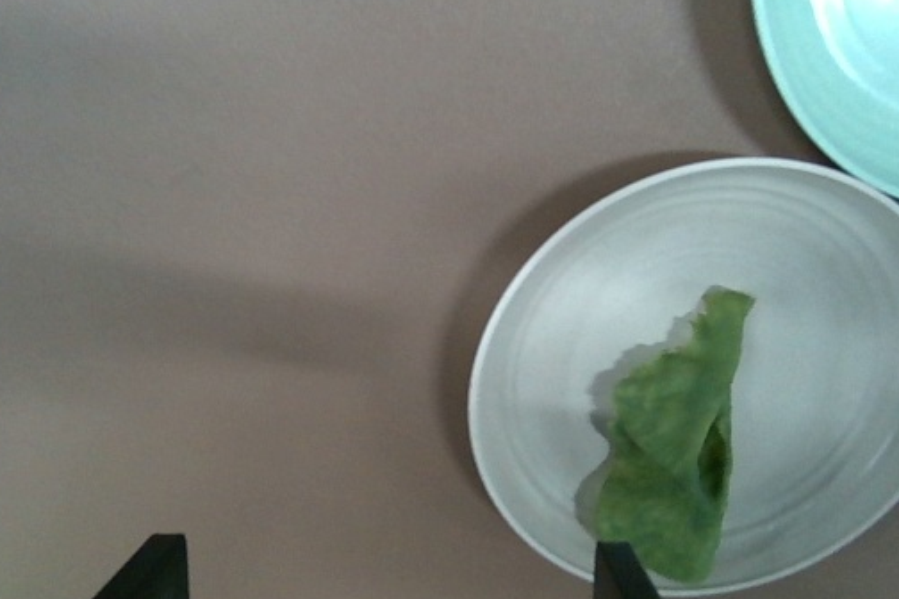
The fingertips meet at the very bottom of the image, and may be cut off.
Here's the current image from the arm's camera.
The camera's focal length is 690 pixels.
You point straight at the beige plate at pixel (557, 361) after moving 6.2cm right and 3.0cm up.
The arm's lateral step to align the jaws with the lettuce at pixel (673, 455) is 10.3cm right.
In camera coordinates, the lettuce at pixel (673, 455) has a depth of 27.1cm.
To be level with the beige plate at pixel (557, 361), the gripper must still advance 13.3cm.
